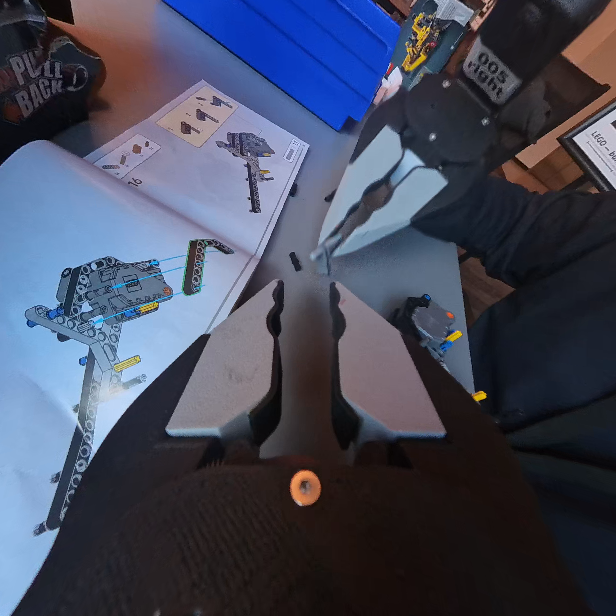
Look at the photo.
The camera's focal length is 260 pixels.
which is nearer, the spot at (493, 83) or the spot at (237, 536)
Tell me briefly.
I'd say the spot at (237, 536).
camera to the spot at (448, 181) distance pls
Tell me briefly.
It's 192 millimeters away.
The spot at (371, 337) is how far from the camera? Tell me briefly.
The spot at (371, 337) sits about 92 millimeters away.
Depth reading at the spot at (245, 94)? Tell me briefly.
Roughly 299 millimeters.
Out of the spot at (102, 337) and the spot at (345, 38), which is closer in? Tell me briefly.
The spot at (102, 337).
